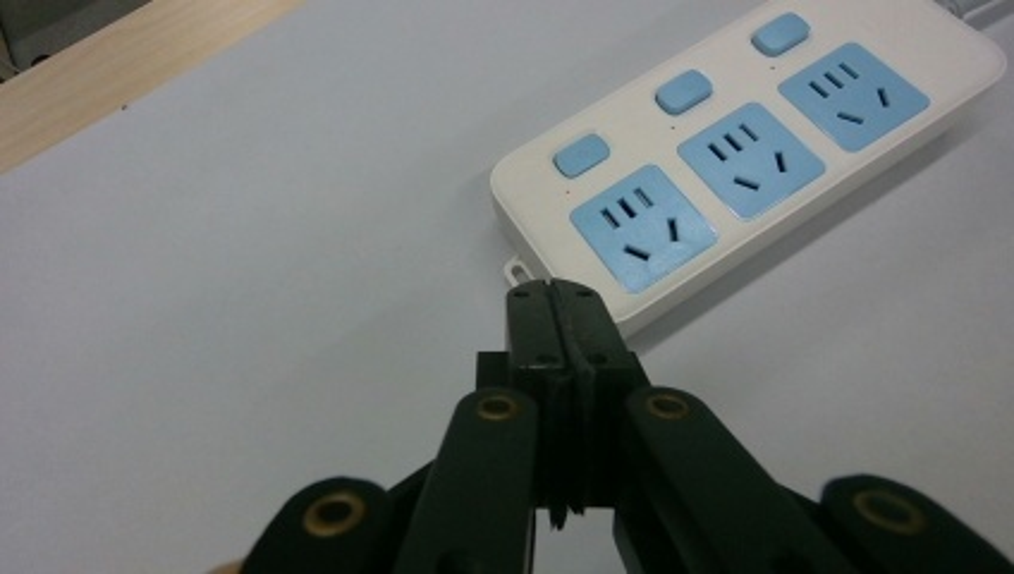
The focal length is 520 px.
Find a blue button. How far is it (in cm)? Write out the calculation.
Pixel: (685, 89)
Edge pixels: (661, 105), (706, 78)
Apparent size = sqrt((706 - 661)**2 + (105 - 78)**2) = 52 px
True size ~ 1.9 cm
Distance = focal length * true size / apparent size = 520 * 1.9 / 52 = 19.0 cm
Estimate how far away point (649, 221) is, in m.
0.16
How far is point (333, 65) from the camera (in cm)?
24.6
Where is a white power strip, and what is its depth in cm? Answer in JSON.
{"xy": [680, 173], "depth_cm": 16.8}
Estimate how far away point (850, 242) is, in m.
0.18
